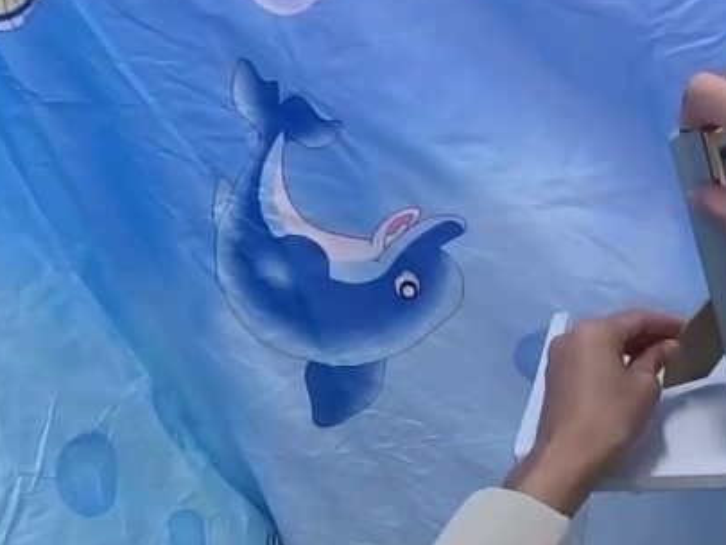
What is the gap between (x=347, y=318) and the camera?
0.744 m

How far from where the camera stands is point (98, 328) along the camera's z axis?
2.389ft

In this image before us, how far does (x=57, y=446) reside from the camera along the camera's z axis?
26.25 inches

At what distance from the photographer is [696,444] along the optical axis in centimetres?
46.0

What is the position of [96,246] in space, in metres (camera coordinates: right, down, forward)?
(-0.241, -0.023, 0.818)

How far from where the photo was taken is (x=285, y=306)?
75.4 cm

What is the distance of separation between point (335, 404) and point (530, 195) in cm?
29.3

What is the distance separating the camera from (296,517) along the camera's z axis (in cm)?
86.7

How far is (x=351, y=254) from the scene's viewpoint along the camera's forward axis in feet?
2.348

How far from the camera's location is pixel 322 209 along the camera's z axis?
27.87 inches

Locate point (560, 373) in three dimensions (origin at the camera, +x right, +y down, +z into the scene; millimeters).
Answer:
(109, 61, 450)

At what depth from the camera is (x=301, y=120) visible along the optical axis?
678 mm

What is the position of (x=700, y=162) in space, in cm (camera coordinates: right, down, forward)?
(16.4, -6.0, 40.1)
